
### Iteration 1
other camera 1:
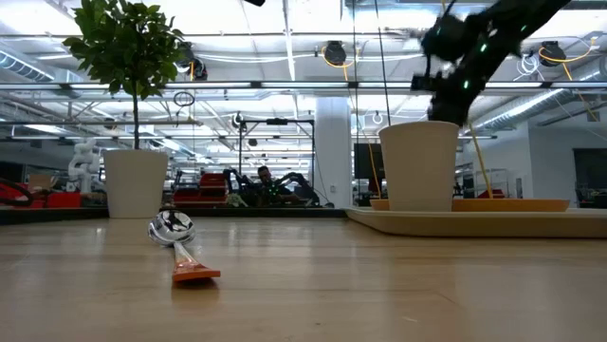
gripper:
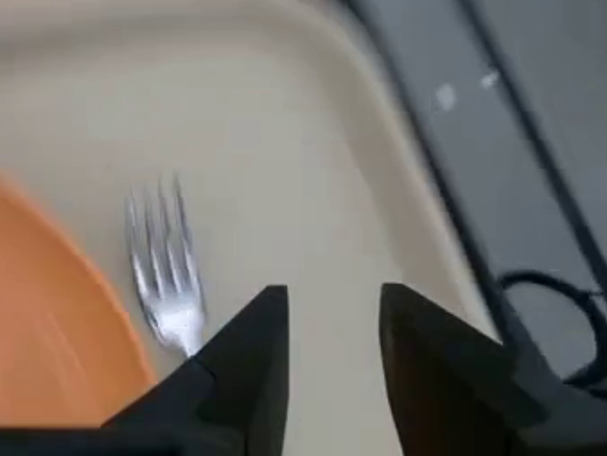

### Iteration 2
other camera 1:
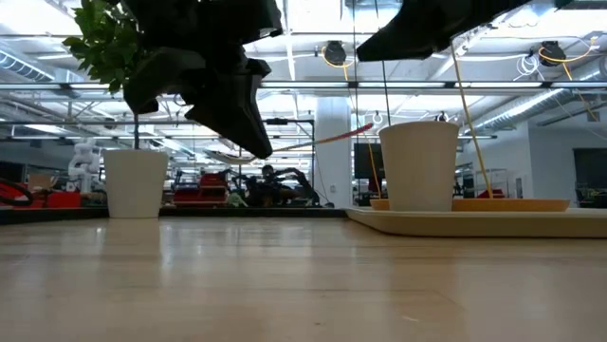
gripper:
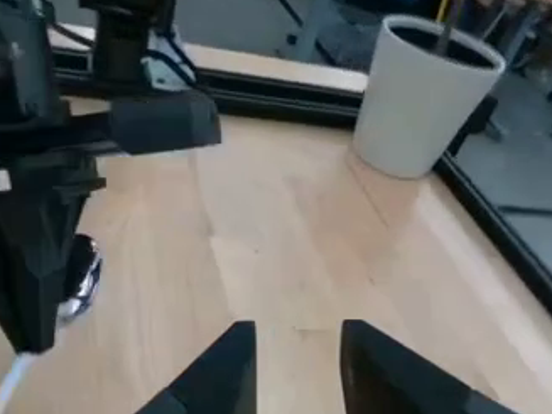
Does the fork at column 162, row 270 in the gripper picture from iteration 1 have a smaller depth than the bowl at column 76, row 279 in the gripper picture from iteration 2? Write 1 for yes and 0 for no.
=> 1
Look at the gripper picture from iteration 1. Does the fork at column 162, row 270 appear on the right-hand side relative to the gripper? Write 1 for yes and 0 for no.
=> 0
